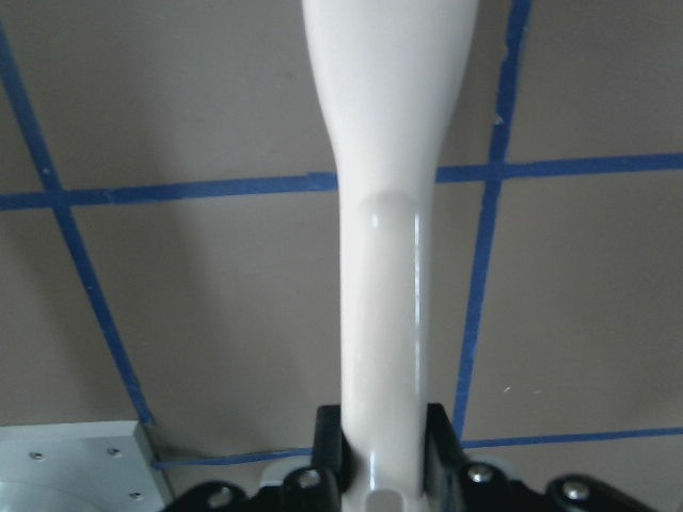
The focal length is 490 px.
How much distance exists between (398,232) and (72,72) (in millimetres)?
195

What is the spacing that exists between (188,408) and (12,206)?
184mm

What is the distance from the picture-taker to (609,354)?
0.352 metres

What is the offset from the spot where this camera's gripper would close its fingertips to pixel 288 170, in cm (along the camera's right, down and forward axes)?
(-4.2, -10.4, 10.3)

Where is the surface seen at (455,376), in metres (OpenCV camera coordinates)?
(0.077, 0.089, 0.357)

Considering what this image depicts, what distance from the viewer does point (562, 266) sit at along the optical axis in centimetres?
30.5

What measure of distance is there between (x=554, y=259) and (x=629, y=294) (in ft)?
0.211

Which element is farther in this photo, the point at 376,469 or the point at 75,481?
the point at 75,481

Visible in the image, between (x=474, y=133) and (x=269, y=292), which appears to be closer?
(x=474, y=133)

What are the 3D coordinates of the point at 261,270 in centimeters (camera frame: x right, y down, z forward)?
(-5.2, 1.1, 30.0)

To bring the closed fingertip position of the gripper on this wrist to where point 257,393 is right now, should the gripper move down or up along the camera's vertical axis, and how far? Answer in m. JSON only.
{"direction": "down", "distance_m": 0.043}

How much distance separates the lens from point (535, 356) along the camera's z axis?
35.0cm

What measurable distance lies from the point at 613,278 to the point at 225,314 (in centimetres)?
24.8

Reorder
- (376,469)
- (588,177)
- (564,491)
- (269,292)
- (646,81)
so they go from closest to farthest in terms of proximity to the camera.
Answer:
(564,491)
(376,469)
(646,81)
(588,177)
(269,292)

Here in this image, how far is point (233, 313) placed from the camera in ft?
1.042

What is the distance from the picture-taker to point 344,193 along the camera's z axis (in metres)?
0.133

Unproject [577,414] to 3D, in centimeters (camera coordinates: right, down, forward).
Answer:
(18.2, 12.8, 38.9)

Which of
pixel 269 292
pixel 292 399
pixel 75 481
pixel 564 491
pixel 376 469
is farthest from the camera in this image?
pixel 75 481

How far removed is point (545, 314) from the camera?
0.327 m

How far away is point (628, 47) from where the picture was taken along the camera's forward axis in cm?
23.2

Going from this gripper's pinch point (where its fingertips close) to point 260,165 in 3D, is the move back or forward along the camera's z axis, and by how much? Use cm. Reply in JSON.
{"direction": "forward", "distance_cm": 10.2}

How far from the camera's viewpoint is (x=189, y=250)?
29.0 cm

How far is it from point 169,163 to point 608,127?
230 mm

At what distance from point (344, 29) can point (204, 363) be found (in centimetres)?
27.8

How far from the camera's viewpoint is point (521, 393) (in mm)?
371

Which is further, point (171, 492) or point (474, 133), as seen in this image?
point (171, 492)

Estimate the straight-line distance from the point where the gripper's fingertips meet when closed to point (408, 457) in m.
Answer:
0.025
